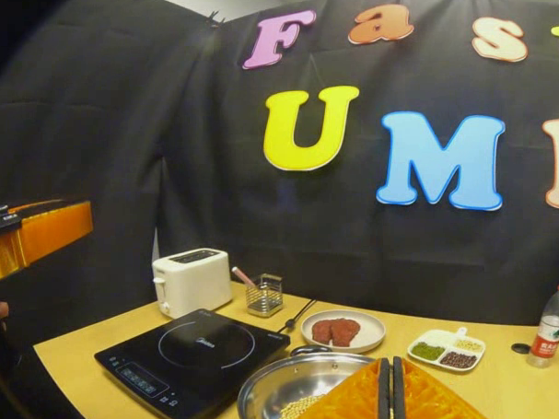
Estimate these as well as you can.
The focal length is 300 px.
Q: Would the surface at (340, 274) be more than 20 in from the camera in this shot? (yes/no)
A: yes
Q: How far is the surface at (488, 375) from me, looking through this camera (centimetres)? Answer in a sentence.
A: The camera sees the surface at (488, 375) at a depth of 39.1 cm.
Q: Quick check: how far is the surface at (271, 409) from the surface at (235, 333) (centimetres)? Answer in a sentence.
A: The straight-line distance between the surface at (271, 409) and the surface at (235, 333) is 22.0 cm.
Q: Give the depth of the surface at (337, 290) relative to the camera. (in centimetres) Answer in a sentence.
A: Along the camera's viewing axis, the surface at (337, 290) is 90.4 cm out.
